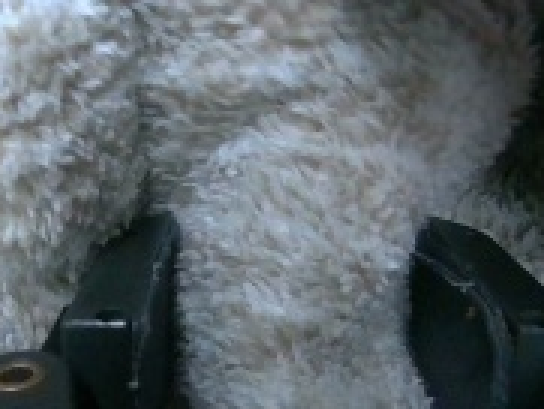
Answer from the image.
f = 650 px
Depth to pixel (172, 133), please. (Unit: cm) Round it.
10

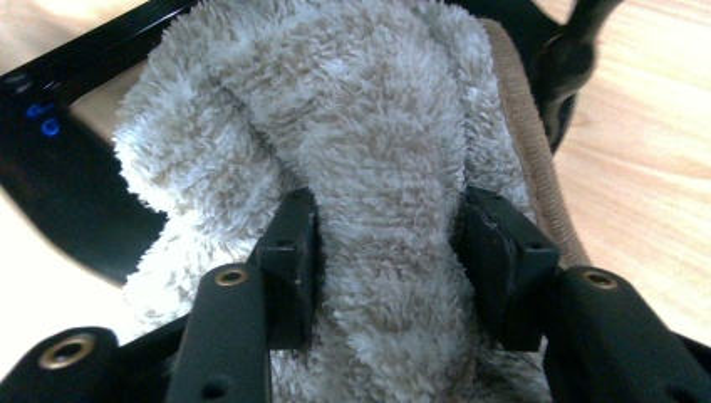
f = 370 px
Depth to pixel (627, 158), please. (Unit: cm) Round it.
15

